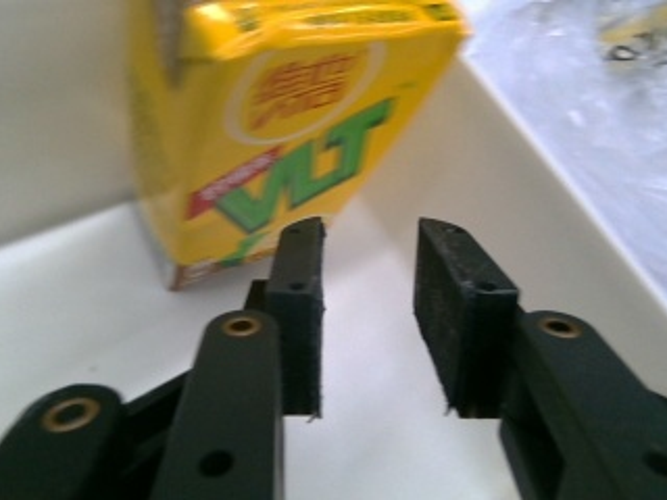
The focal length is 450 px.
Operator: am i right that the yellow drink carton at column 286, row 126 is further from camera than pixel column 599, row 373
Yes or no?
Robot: Yes
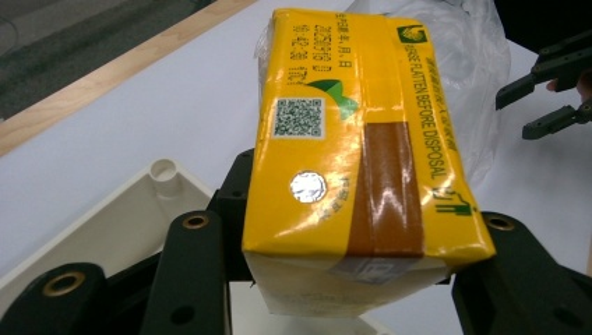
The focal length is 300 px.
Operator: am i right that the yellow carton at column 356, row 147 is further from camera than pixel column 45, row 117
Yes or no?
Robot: No
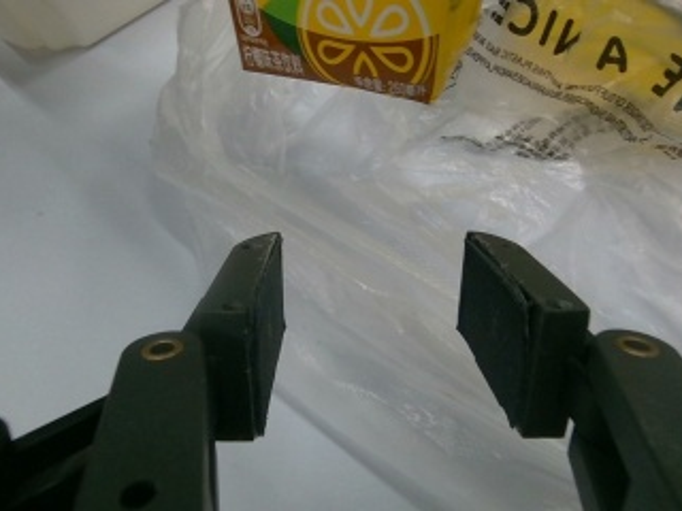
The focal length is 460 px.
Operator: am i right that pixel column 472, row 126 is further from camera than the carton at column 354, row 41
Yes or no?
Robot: Yes
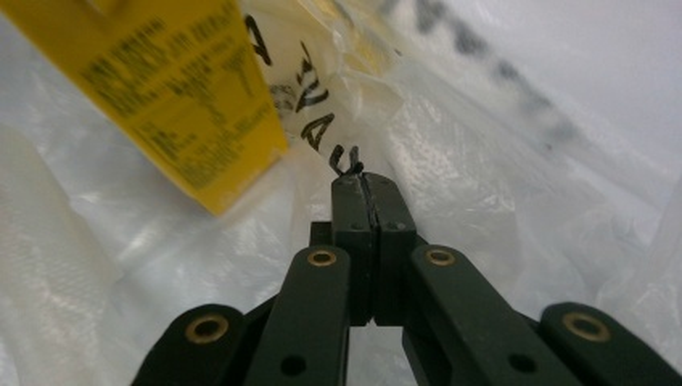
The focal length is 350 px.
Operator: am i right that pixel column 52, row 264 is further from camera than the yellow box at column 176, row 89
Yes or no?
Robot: Yes
